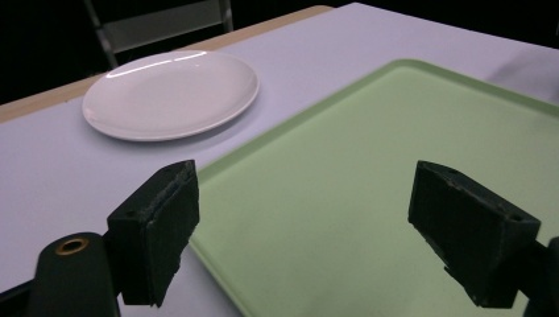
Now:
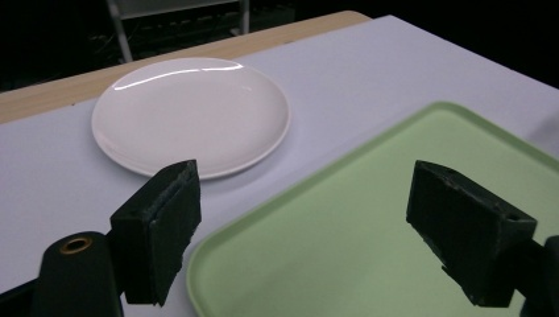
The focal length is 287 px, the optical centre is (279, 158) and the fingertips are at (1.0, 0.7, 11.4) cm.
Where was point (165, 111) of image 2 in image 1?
[149, 93]
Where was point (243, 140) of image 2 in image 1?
[220, 106]
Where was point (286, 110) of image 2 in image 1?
[255, 80]
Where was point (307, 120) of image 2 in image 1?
[277, 88]
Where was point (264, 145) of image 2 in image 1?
[237, 104]
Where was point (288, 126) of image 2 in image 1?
[257, 91]
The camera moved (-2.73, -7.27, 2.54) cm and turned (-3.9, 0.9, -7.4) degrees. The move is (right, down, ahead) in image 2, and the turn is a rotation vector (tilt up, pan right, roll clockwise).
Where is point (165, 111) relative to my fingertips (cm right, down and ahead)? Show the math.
Same point in image 1: (149, 93)
Lens distortion: small
With the camera's turn undone = (149, 93) rotated by (3.9, -0.9, 7.4) degrees = (152, 55)
Shift in y = 55 - 111 = -56 px
Pixels from centre = 55 - 158 = -103 px
Depth = (focal length * move down - pixels from centre * move ahead) / shift = (287 * (-7.27) - (-103) * 2.54) / (-56) = (-2086.49 - (-261.62)) / (-56) = -1824.87 / (-56) = 32.6 cm
Right of the camera = (x - centre x) * depth / focal length = (165 - 279) * 32.6 / 287 = -12.9 cm
Down from the camera = (y - centre y) * depth / focal length = (111 - 158) * 32.6 / 287 = -5.3 cm
Offset = (right, down, depth) - fingertips = (-12.9, -5.3, 32.6) - (1.0, 0.7, 11.4) = (-13.9, -6.0, 21.2) cm
If I closed now, would that point be between the fingertips? no
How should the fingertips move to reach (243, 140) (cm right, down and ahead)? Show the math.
Same point in image 1: (220, 106)
Lens distortion: small
With the camera's turn undone = (220, 106) rotated by (3.9, -0.9, 7.4) degrees = (223, 78)
Shift in y = 78 - 140 = -62 px
Pixels from centre = 78 - 158 = -80 px
Depth = (focal length * move down - pixels from centre * move ahead) / shift = (287 * (-7.27) - (-80) * 2.54) / (-62) = (-2086.49 - (-203.2)) / (-62) = -1883.29 / (-62) = 30.4 cm
Right of the camera = (x - centre x) * depth / focal length = (243 - 279) * 30.4 / 287 = -3.8 cm
Down from the camera = (y - centre y) * depth / focal length = (140 - 158) * 30.4 / 287 = -1.9 cm
Offset = (right, down, depth) - fingertips = (-3.8, -1.9, 30.4) - (1.0, 0.7, 11.4) = (-4.8, -2.6, 19.0) cm
If I closed now, would that point be between the fingertips? no
